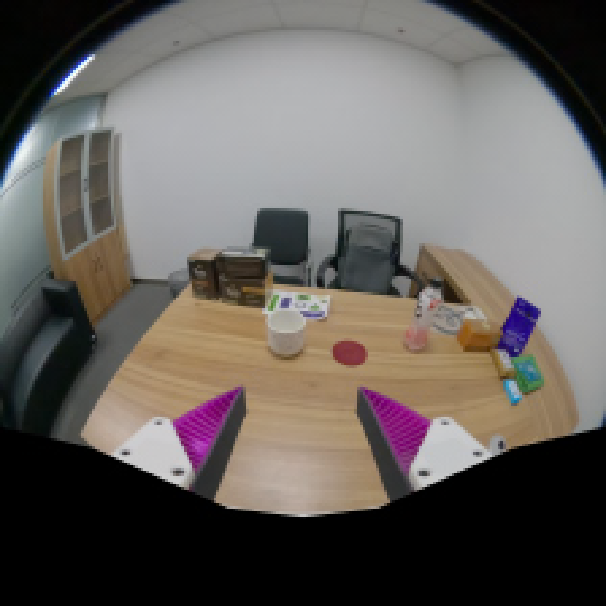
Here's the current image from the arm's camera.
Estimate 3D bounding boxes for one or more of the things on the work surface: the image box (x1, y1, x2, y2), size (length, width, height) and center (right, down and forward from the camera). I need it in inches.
- white mug: [268, 311, 306, 357], [3.4, 3.3, 3.5], [-1.6, 3.0, 22.2] in

